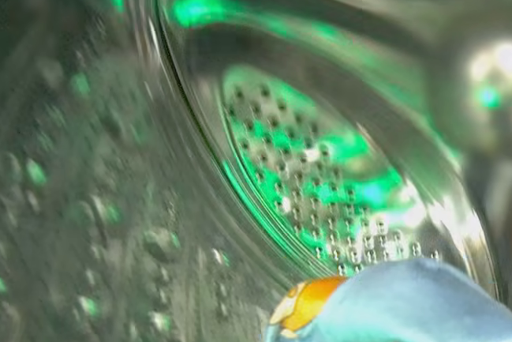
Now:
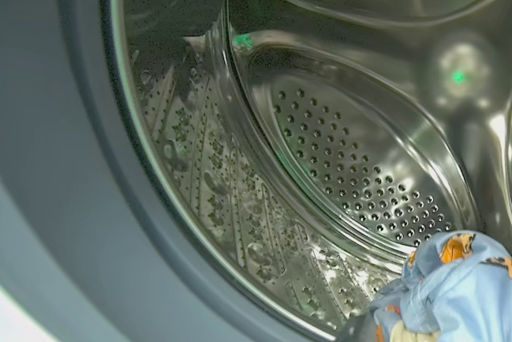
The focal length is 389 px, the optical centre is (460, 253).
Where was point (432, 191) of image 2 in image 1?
[436, 241]
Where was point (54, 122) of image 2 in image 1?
out of view
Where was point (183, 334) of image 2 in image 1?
out of view
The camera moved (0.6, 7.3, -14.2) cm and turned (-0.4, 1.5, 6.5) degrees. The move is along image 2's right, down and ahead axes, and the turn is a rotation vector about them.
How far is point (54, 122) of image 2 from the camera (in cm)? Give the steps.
Same point in image 1: out of view, so can't triangulate
Estimated depth ≈ 12.3 cm
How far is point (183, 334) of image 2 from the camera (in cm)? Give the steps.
Same point in image 1: out of view, so can't triangulate
Estimated depth ≈ 16.7 cm
